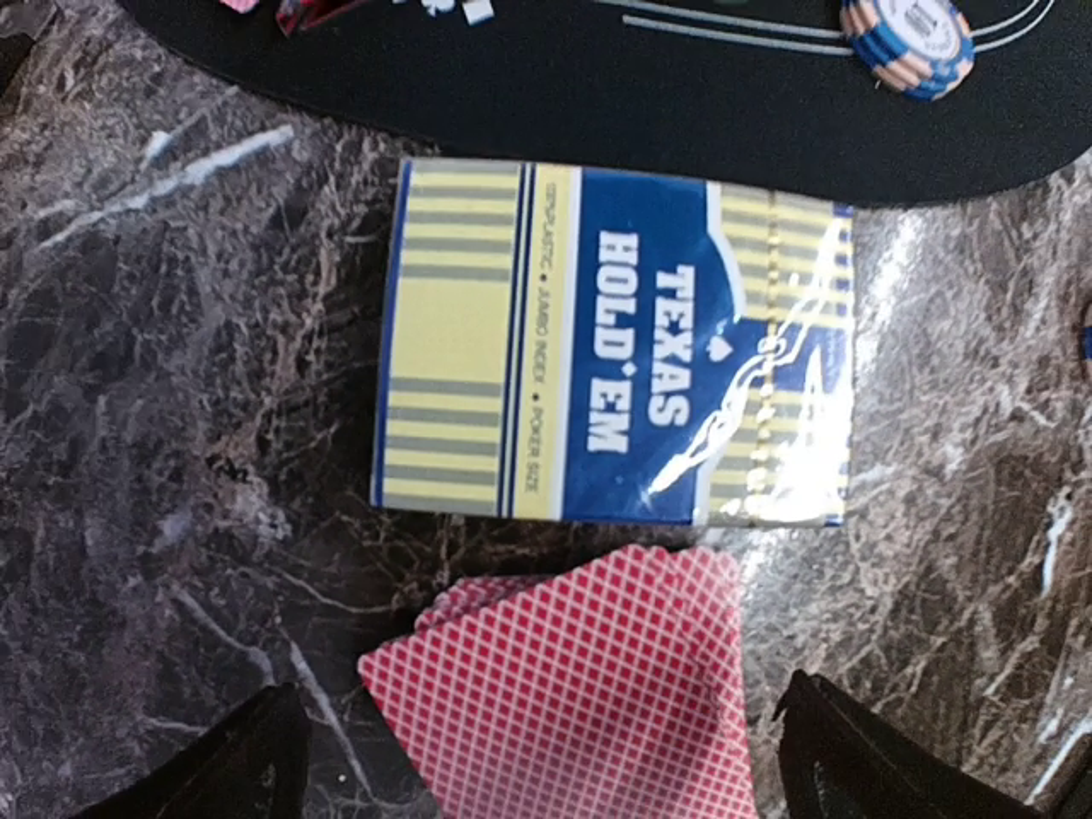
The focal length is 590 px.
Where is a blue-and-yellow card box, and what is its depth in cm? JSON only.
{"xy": [620, 348], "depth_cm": 10.1}
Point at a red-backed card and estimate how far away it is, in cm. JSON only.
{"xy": [582, 695], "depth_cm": 10.8}
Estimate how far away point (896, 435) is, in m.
0.121
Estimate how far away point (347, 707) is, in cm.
12.1
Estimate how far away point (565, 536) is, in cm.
12.1
